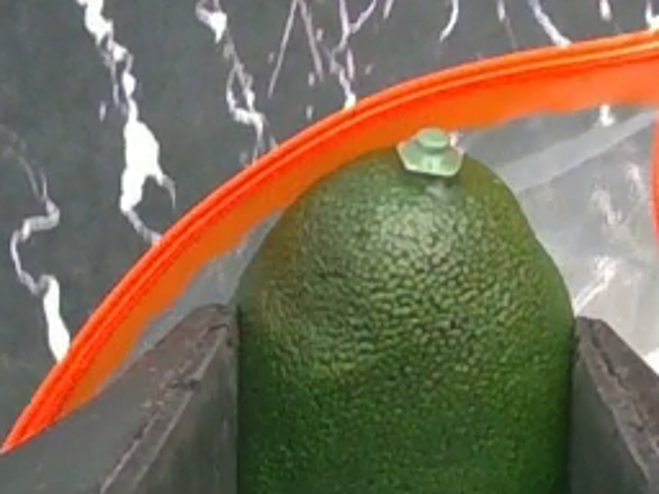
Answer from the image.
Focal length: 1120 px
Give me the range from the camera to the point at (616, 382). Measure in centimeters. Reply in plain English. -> The point at (616, 382) sits 11.6 centimeters from the camera.
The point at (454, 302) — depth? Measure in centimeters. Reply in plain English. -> Looking through the camera, the point at (454, 302) is about 13.0 centimeters away.
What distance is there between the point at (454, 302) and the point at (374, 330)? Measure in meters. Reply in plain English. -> Measured in 3D, the distance from the point at (454, 302) to the point at (374, 330) is 0.010 meters.
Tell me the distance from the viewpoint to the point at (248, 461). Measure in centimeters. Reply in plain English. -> The camera sees the point at (248, 461) at a depth of 14.0 centimeters.
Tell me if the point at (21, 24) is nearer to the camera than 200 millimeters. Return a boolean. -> False
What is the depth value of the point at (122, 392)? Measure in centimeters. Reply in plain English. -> Along the camera's viewing axis, the point at (122, 392) is 11.5 centimeters out.
